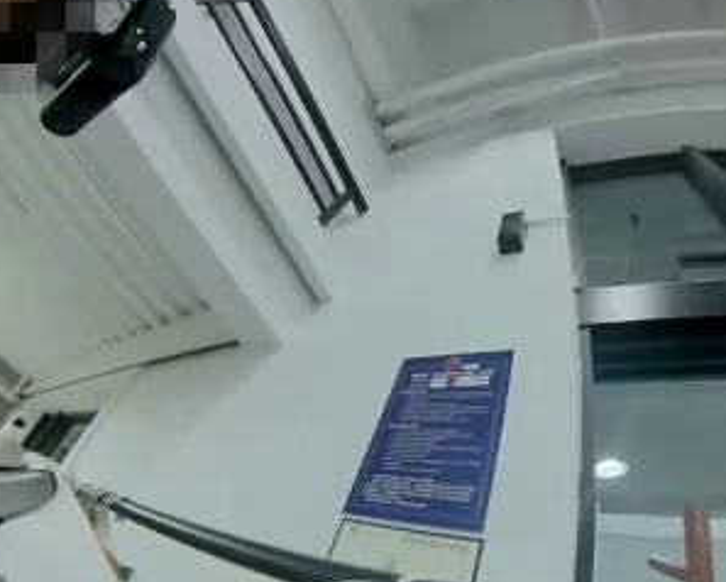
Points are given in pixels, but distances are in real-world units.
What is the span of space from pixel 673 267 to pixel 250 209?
1.883 metres

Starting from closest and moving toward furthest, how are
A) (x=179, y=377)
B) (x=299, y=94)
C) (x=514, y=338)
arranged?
(x=514, y=338), (x=179, y=377), (x=299, y=94)

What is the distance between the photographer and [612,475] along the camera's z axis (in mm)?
792

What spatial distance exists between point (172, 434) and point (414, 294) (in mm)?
1069

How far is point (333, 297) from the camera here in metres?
1.579

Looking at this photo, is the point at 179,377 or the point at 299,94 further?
the point at 299,94

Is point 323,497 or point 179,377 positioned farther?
point 179,377

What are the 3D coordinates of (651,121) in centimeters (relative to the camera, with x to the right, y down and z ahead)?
(190.5, -130.7, 215.1)

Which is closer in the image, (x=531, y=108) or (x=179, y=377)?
(x=179, y=377)

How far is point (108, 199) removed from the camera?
5.550ft

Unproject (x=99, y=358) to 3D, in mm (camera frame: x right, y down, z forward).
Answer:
(-2064, 407, 2586)

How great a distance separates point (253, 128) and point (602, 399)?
61.91 inches

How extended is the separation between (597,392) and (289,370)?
105.6cm

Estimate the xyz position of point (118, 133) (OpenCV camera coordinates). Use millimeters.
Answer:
(-765, -533, 1102)

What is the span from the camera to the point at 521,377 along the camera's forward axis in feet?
2.457

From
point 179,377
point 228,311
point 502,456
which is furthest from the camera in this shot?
point 179,377

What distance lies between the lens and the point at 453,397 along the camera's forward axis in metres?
0.786

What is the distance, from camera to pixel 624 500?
0.717m

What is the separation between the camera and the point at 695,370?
36.69 inches

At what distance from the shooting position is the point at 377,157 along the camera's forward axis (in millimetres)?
3129

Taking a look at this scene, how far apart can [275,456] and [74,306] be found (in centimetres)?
245.5

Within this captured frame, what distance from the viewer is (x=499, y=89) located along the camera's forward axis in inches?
105.47

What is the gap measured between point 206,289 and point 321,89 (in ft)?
6.127
